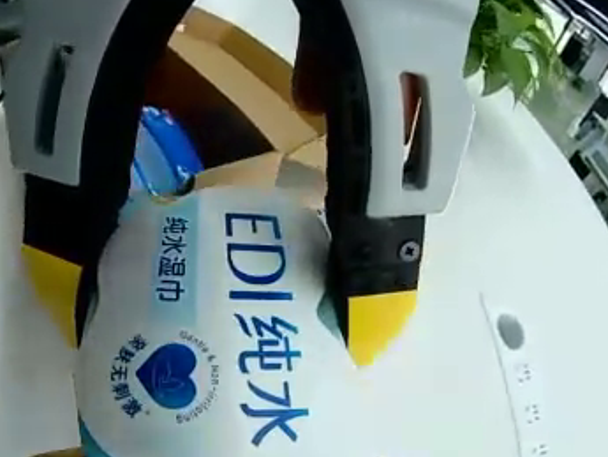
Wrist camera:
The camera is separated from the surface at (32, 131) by 6.8 cm.
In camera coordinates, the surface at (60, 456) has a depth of 6.6 cm.
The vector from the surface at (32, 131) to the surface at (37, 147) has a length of 0.4 cm.
